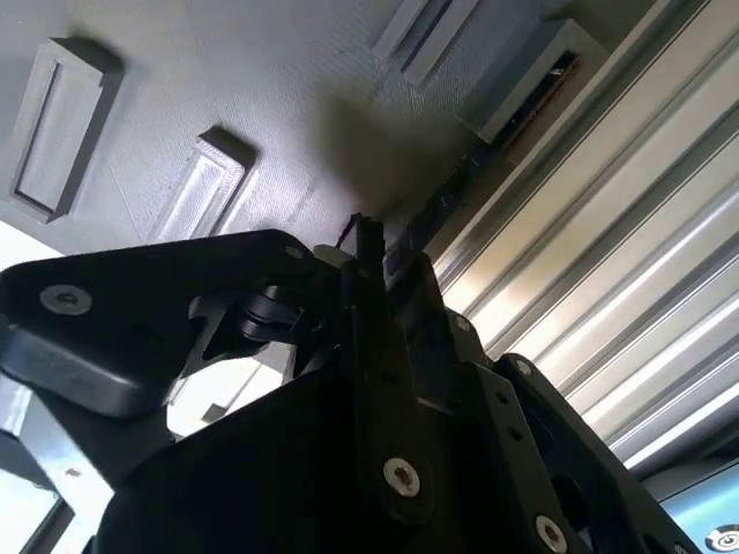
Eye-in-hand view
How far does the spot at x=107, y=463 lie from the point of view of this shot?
0.062 meters
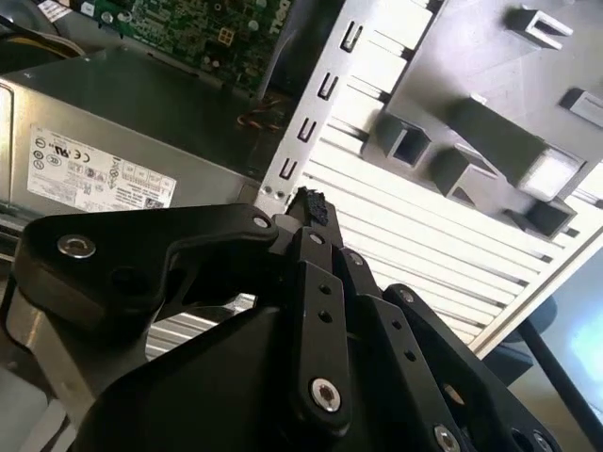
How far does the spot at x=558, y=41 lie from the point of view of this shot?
0.291 meters
